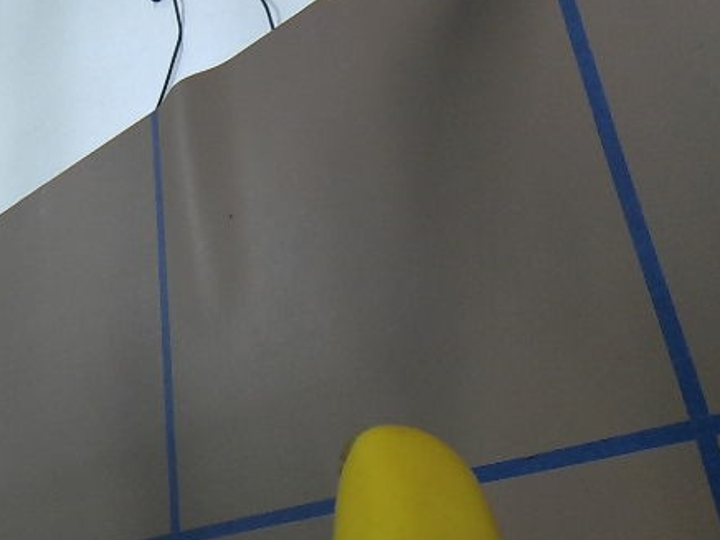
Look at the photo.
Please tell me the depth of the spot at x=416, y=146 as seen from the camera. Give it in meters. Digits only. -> 0.535
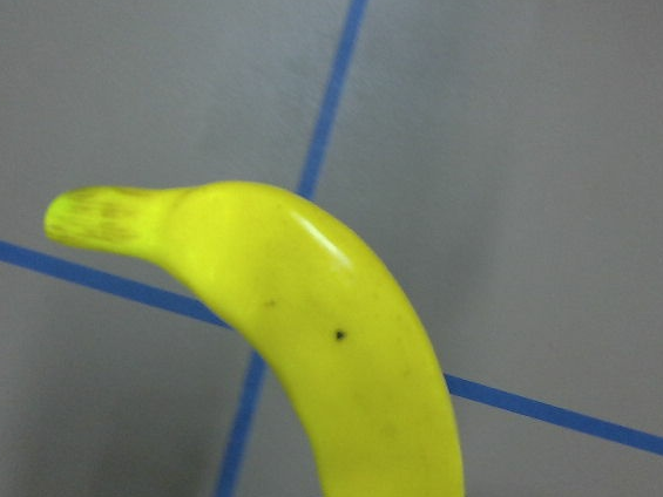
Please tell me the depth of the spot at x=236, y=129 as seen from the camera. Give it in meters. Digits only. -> 0.318
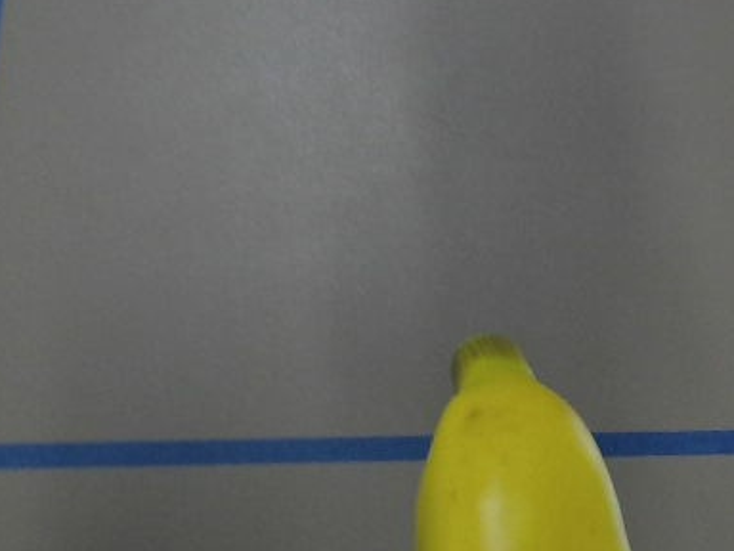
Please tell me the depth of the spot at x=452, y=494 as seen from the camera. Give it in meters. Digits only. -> 0.122
